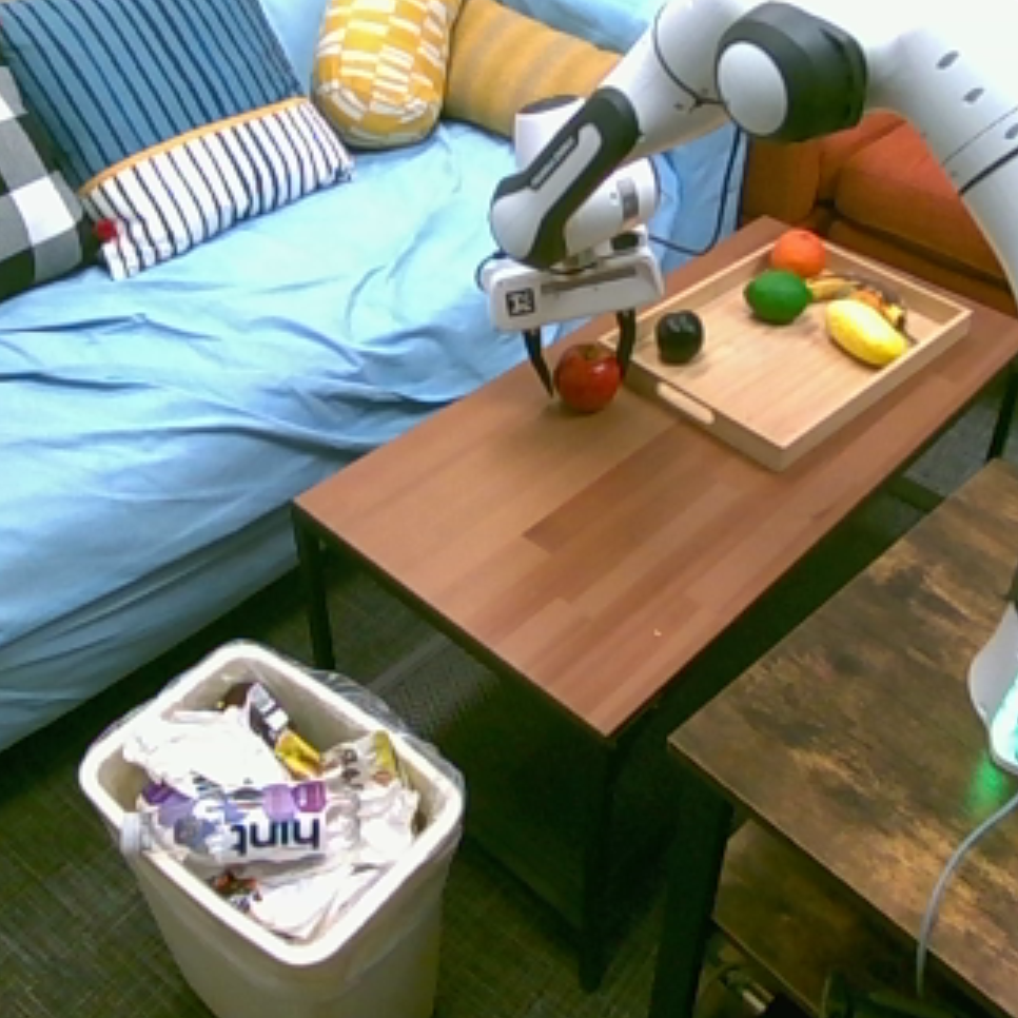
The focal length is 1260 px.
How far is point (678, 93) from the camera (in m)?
1.053
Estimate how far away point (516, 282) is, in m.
1.394
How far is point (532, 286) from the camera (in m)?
1.402
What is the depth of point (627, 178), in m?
1.249
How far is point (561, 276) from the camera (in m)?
1.386
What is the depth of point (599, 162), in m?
1.111
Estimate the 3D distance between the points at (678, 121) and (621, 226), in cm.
20.6
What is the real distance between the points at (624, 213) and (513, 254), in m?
0.119
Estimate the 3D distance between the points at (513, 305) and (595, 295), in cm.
9.3
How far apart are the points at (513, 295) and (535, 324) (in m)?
0.044
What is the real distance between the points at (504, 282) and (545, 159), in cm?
25.5
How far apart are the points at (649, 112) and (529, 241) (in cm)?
20.1
